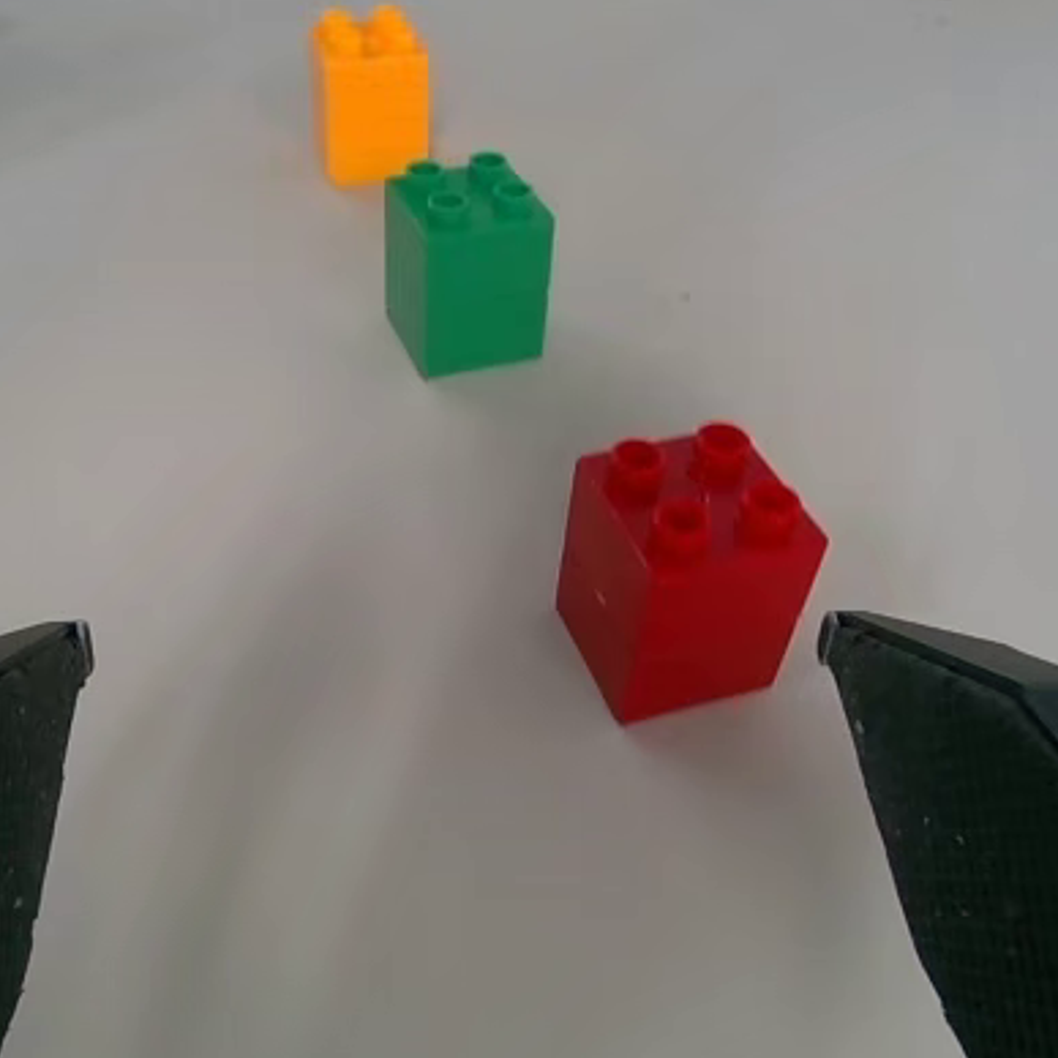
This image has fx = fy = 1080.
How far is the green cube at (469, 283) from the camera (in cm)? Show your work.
Actual span ≈ 4.8 cm
Edges: (469, 167), (469, 369)
Span in the image = 369 − 167 = 202 px
Distance = focal length × actual span ÷ span in the image = 1080 × 4.8 ÷ 202 = 25.7 cm
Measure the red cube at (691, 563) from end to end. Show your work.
Actual span ≈ 4.9 cm
Edges: (558, 598), (819, 531)
Span in the image = √((819 − 558)² + (598 − 531)²) = 269 px
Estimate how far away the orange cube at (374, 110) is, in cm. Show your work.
Actual span ≈ 4.6 cm
Edges: (368, 20), (380, 181)
Span in the image = √((380 − 368)² + (181 − 20)²) = 161 px
Distance = focal length × actual span ÷ span in the image = 1080 × 4.6 ÷ 161 = 30.9 cm
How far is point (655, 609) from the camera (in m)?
0.171
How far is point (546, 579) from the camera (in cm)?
21.5
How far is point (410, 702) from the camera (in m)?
0.193
